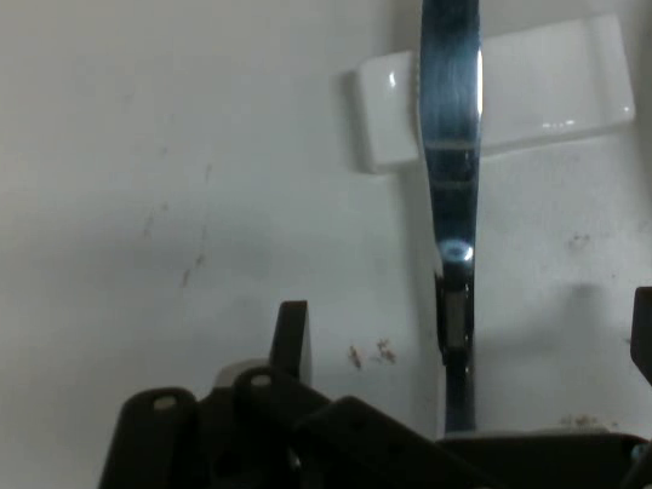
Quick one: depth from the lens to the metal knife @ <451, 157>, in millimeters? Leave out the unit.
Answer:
190
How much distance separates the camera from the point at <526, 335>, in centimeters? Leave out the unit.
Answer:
21.1
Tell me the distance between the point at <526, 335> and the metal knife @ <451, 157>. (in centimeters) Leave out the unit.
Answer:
5.9
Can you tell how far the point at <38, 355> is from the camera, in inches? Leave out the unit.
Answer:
8.9
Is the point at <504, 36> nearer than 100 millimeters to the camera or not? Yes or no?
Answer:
No
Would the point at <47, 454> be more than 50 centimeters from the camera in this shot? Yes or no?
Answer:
No
